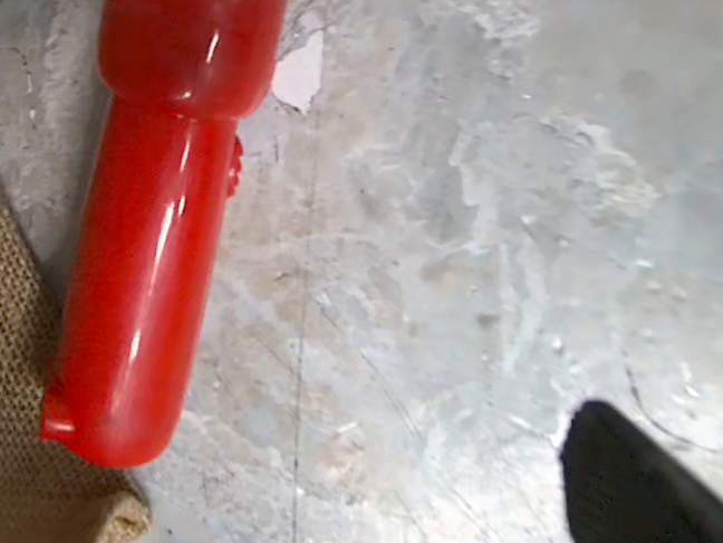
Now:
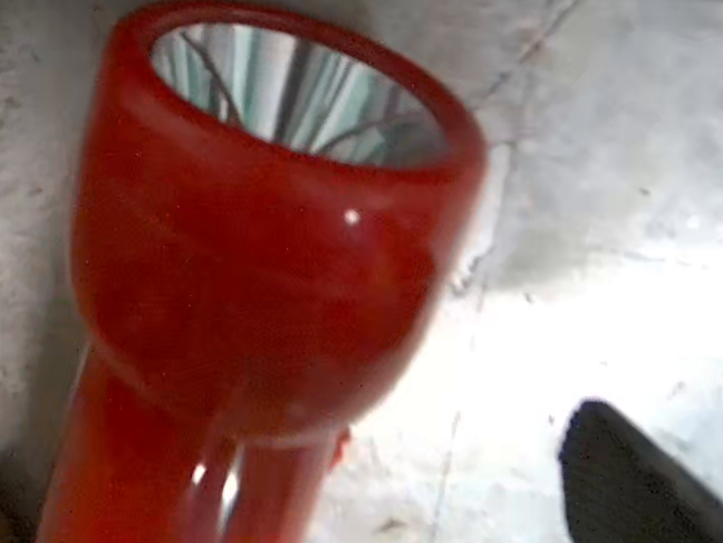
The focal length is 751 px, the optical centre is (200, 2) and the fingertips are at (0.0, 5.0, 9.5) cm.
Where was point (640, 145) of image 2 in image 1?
[386, 25]
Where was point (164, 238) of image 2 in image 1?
[143, 11]
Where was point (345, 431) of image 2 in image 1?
[231, 126]
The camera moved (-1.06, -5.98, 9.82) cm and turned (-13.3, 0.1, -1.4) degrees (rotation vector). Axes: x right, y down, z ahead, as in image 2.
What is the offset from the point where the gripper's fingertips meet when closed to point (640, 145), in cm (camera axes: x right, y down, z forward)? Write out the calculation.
Match in image 1: (386, 25)
Lens distortion: small
With the camera's turn undone = (386, 25) rotated by (13.3, -0.1, 1.4) degrees = (390, -147)
Disparity in y = -147 - 145 = -292 px
Pixels from centre = -147 - 2 = -149 px
Depth = (focal length * move down - pixels from centre * move ahead) / disparity = (751 * (-5.98) - (-149) * 9.82) / (-292) = (-4490.98 - (-1463.18)) / (-292) = -3027.8 / (-292) = 10.4 cm
Right of the camera = (x - centre x) * depth / focal length = (640 - 200) * 10.4 / 751 = 6.1 cm
Down from the camera = (y - centre y) * depth / focal length = (145 - 2) * 10.4 / 751 = 2.0 cm
From the fingertips = (right, down, depth) - fingertips = (6.1, 2.0, 10.4) - (0.0, 5.0, 9.5) = (6.1, -3.0, 0.9) cm
Would the fingertips close on that exact spot? no
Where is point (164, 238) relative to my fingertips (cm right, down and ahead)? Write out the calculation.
Match in image 1: (143, 11)
Lens distortion: small
With the camera's turn undone = (143, 11) rotated by (13.3, -0.1, 1.4) degrees = (142, -168)
Disparity in y = -168 - 238 = -406 px
Pixels from centre = -168 - 2 = -170 px
Depth = (focal length * move down - pixels from centre * move ahead) / disparity = (751 * (-5.98) - (-170) * 9.82) / (-406) = (-4490.98 - (-1669.4)) / (-406) = -2821.58 / (-406) = 6.9 cm
Right of the camera ~ -0.3 cm
Down from the camera ~ 2.0 cm
From the fingertips = (right, down, depth) - fingertips = (-0.3, 2.0, 6.9) - (0.0, 5.0, 9.5) = (-0.3, -3.0, -2.6) cm
Would the fingertips close on that exact spot? no
